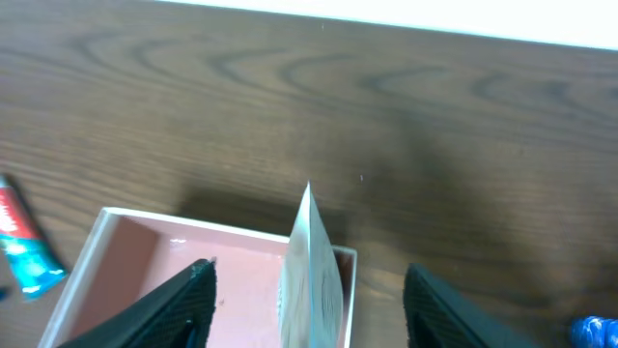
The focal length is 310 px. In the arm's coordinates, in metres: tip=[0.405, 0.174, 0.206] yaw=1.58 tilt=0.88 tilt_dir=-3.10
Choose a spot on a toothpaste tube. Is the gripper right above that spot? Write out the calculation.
Toothpaste tube: pixel (40, 272)
Spot straight below the gripper: (314, 311)
Offset right in the image ≈ -0.258 m
Offset up in the image ≈ 0.030 m
Image right, in the arm's axes = (cos(yaw), sin(yaw)) = (cos(1.58), sin(1.58)) = (-0.009, 1.000)
Image up, in the arm's axes = (-sin(yaw), cos(yaw)) = (-1.000, -0.009)
Move = offset right × image right + offset up × image up = -0.258 × (-0.009, 1.000) + 0.030 × (-1.000, -0.009) = (-0.028, -0.258) m
Target = tip + move = (0.405, 0.174) + (-0.028, -0.258) = (0.377, -0.084) m
Distance to move = √((-0.028)² + (-0.258)²) = 0.260 m
Lined up (within 0.02 m)? 0.260 ≥ 0.02, so no
